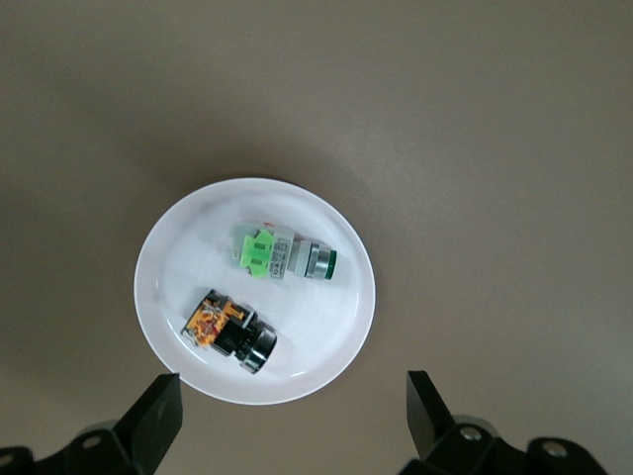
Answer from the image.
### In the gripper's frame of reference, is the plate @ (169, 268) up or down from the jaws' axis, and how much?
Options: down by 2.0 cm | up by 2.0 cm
up by 2.0 cm

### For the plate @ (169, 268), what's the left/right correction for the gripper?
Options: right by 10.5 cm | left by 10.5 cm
left by 10.5 cm

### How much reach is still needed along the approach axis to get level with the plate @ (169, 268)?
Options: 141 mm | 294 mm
141 mm

